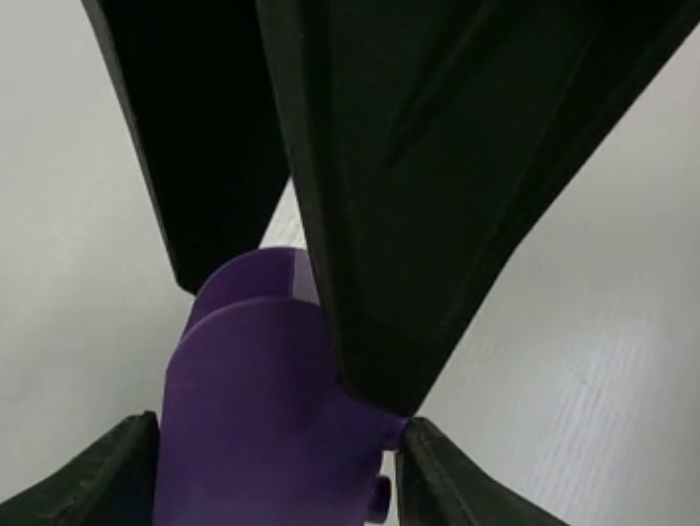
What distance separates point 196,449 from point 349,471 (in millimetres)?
26

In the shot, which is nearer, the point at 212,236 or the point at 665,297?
the point at 212,236

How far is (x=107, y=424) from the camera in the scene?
0.37m

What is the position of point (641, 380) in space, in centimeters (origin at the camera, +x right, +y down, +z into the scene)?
(16.2, 6.6, 43.4)

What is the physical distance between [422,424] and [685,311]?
36.7 centimetres

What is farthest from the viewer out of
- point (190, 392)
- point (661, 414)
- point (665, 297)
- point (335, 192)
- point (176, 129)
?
point (665, 297)

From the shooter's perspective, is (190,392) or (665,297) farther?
(665,297)

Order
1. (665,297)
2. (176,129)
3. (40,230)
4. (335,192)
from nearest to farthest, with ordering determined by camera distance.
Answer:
(335,192), (176,129), (40,230), (665,297)

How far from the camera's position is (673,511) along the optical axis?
407mm

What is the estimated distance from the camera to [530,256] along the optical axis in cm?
45.1

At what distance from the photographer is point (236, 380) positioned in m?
0.13

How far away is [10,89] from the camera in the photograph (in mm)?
429

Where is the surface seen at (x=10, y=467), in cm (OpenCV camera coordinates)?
(-16.0, 9.6, 35.0)

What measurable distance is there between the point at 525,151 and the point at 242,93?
0.277 feet

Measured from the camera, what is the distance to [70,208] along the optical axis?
40.7 centimetres

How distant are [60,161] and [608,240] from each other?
0.32m

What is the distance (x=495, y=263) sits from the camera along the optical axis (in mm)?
109

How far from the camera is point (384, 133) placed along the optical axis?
98 mm

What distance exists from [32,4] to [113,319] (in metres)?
0.20

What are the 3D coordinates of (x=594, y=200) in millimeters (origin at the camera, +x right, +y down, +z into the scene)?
(145, -36, 475)

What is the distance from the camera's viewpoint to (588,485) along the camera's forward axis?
403mm

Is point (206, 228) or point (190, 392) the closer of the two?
point (190, 392)

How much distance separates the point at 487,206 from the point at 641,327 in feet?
1.22
